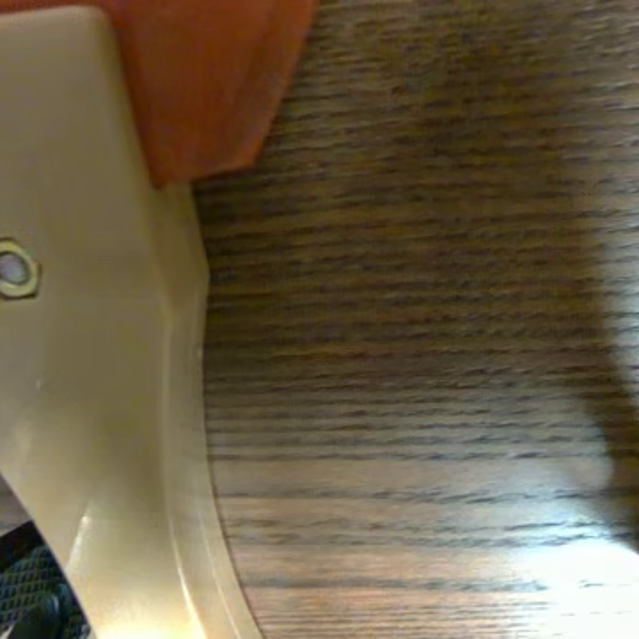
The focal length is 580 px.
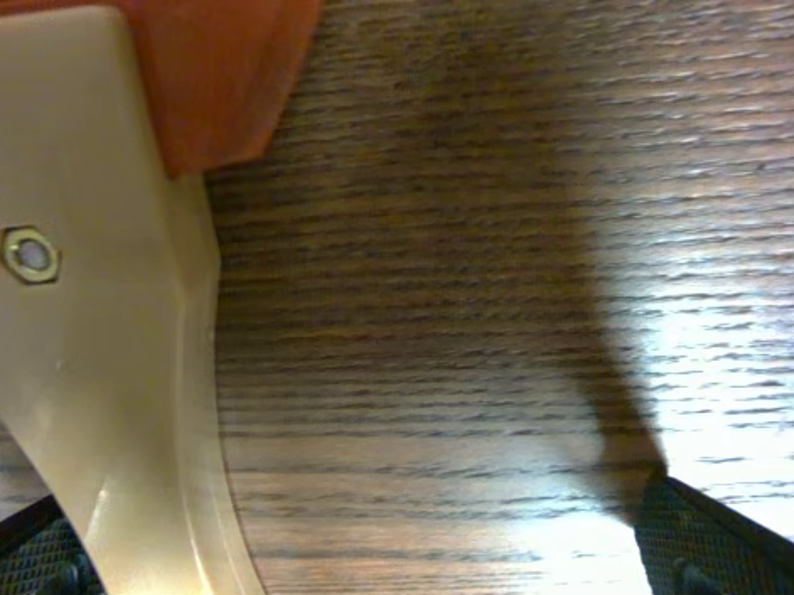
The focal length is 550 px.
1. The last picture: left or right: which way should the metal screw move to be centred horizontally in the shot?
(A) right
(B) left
(A) right
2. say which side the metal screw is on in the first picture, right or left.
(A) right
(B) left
(B) left
